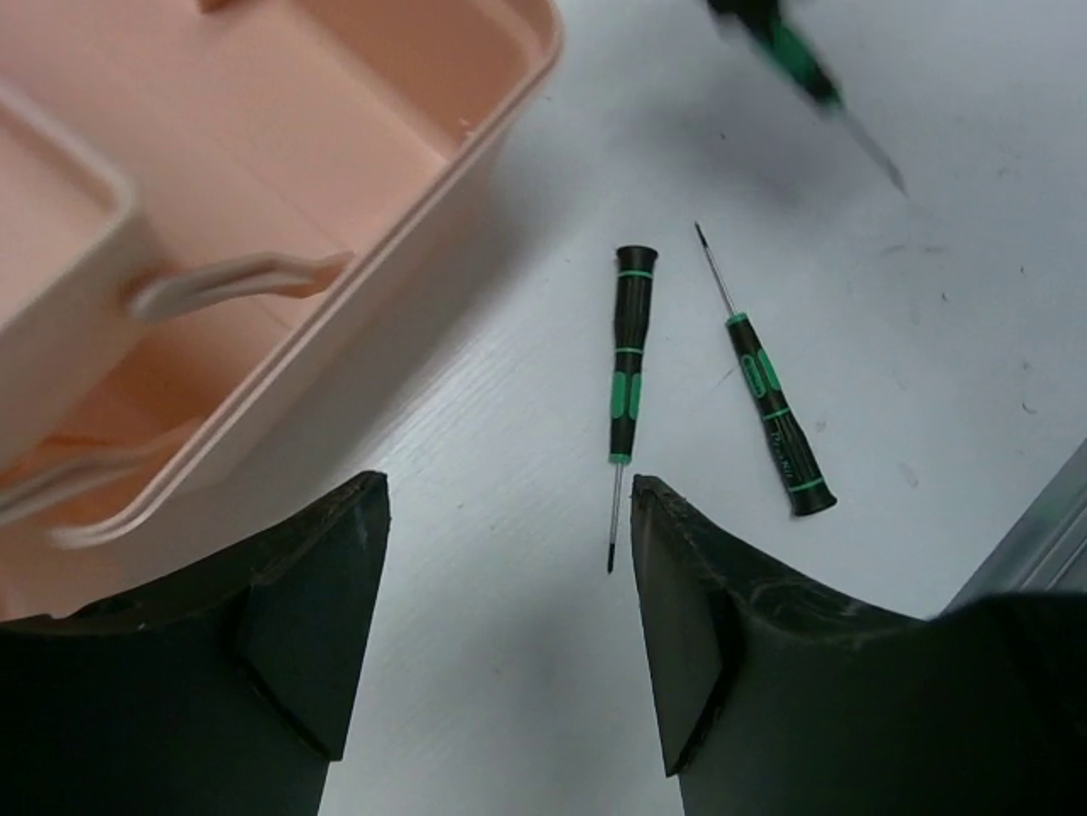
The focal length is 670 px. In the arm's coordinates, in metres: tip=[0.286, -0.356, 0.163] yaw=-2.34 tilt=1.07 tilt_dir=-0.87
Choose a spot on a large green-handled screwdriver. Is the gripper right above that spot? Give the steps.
Large green-handled screwdriver: pixel (805, 485)
Going straight down, the gripper lands at: (460, 511)
Gap right in the image: about 0.156 m
Gap up in the image: about 0.014 m
Image right, in the arm's axes = (cos(yaw), sin(yaw)) = (cos(-2.34), sin(-2.34)) = (-0.696, -0.718)
Image up, in the arm's axes = (-sin(yaw), cos(yaw)) = (0.718, -0.696)
Move = gap right * image right + gap up * image up = 0.156 * (-0.696, -0.718) + 0.014 * (0.718, -0.696) = (-0.099, -0.122) m
New position = tip + move = (0.286, -0.356) + (-0.099, -0.122) = (0.187, -0.478) m
Distance to move = sqrt((-0.099)^2 + (-0.122)^2) = 0.157 m
Lined up (within 0.02 m)? 0.157 >= 0.02, so no
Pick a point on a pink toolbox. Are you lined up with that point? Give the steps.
Pink toolbox: pixel (231, 170)
Going straight down, the gripper lands at: (460, 511)
Gap right in the image: about -0.105 m
Gap up in the image: about 0.147 m
Image right, in the arm's axes = (cos(yaw), sin(yaw)) = (cos(-2.34), sin(-2.34)) = (-0.696, -0.718)
Image up, in the arm's axes = (-sin(yaw), cos(yaw)) = (0.718, -0.696)
Move = gap right * image right + gap up * image up = -0.105 * (-0.696, -0.718) + 0.147 * (0.718, -0.696) = (0.179, -0.027) m
New position = tip + move = (0.286, -0.356) + (0.179, -0.027) = (0.465, -0.383) m
Distance to move = sqrt(0.179^2 + (-0.027)^2) = 0.181 m
Lined up (within 0.02 m)? 0.181 >= 0.02, so no
